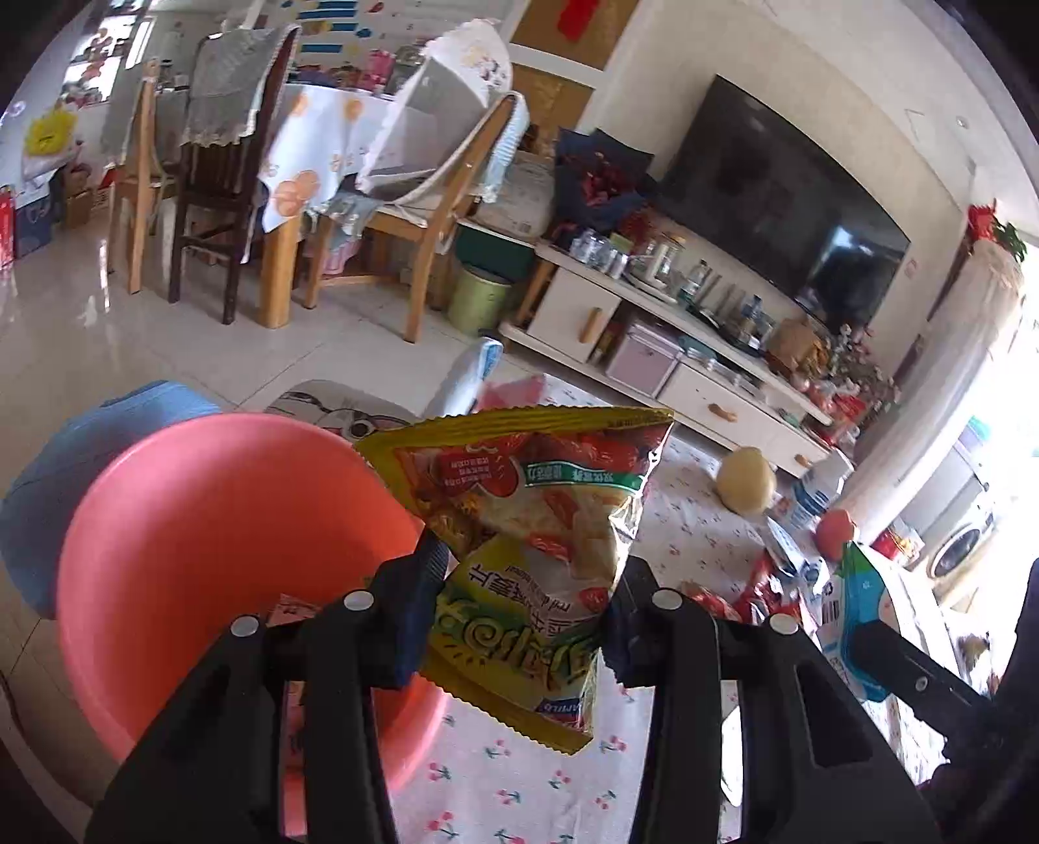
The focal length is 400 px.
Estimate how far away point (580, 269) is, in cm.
126.2
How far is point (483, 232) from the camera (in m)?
1.336
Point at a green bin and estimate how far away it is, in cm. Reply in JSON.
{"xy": [478, 303], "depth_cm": 145.0}
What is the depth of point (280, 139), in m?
0.676
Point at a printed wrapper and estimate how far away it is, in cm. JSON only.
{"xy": [532, 496], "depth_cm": 8.9}
